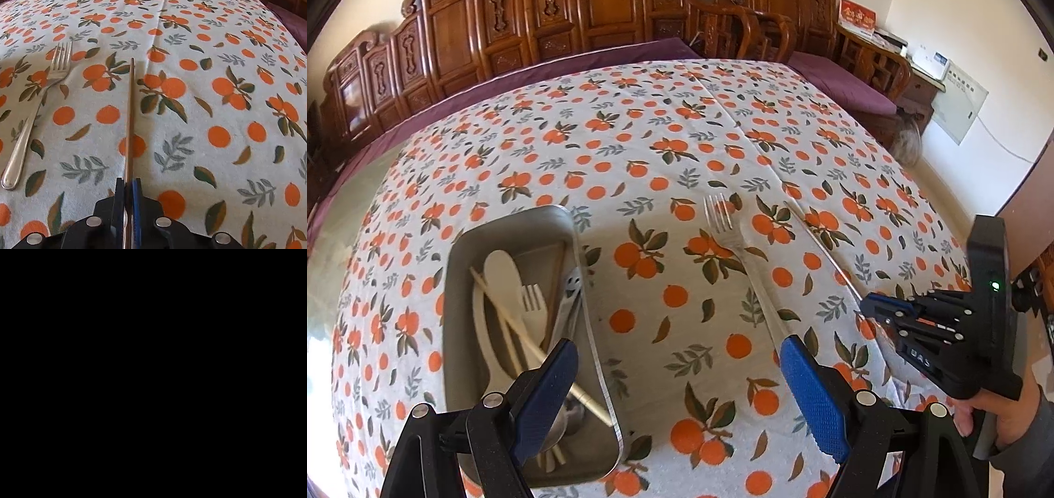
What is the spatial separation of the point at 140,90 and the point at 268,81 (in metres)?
0.161

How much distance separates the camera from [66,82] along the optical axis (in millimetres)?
185

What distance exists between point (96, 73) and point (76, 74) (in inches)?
0.91

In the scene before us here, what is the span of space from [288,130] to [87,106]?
0.664ft

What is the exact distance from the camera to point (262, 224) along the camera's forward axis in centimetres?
11.2

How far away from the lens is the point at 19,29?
28.7cm

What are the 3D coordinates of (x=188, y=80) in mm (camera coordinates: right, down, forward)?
(37, -46, 191)

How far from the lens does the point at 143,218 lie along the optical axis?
0.268 ft

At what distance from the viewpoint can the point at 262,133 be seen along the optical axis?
0.159m

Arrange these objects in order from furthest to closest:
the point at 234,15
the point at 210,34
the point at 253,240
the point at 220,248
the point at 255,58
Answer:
the point at 234,15
the point at 210,34
the point at 255,58
the point at 253,240
the point at 220,248

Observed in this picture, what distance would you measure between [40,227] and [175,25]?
298 millimetres

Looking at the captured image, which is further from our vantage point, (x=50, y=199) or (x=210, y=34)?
(x=210, y=34)

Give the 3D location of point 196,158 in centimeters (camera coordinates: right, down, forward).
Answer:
(3.3, 2.6, 14.2)

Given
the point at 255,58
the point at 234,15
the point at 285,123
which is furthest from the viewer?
the point at 234,15

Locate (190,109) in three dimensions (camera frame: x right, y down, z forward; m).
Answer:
(0.034, -0.014, 0.169)

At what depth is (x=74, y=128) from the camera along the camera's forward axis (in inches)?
6.01

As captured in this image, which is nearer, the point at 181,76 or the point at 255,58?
the point at 181,76

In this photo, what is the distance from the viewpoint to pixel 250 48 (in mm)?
243

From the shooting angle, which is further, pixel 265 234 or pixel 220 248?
pixel 265 234

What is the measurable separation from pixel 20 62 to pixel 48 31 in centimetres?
9.1

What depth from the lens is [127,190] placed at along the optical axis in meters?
0.117

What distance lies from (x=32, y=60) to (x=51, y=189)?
0.189 meters

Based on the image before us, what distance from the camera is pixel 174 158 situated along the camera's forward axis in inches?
5.56
